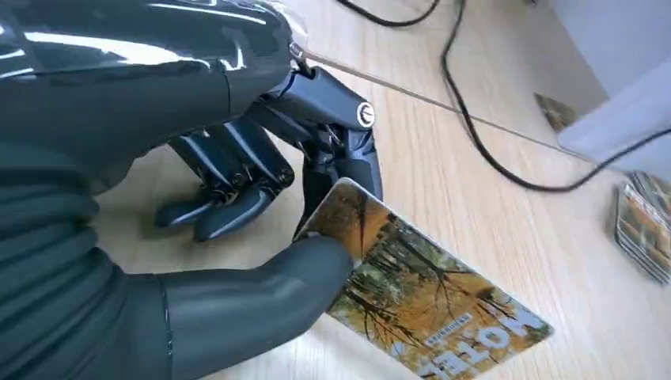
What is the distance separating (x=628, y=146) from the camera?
0.317 m

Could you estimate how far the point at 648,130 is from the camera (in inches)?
11.87
